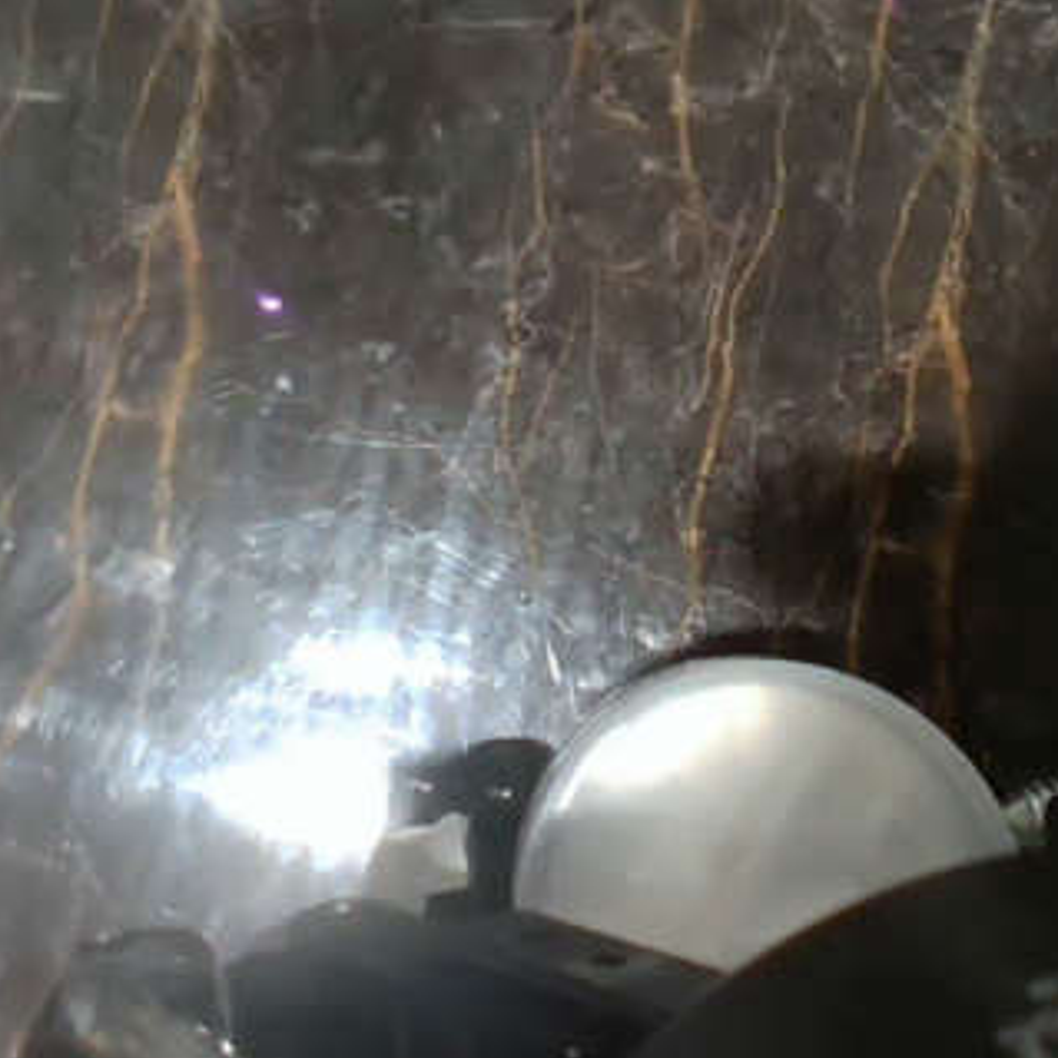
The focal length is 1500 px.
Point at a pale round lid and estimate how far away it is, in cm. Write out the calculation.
Location: (757, 791)
Edges: (515, 894), (929, 723)
Span in pixels = sqrt((929 - 515)**2 + (894 - 723)**2) = 448 px
True span ~ 6.2 cm
Depth = focal length * true span / span in pixels = 1500 * 6.2 / 448 = 20.8 cm
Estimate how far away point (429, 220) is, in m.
0.287
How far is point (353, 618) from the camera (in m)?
0.281
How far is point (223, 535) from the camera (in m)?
0.283
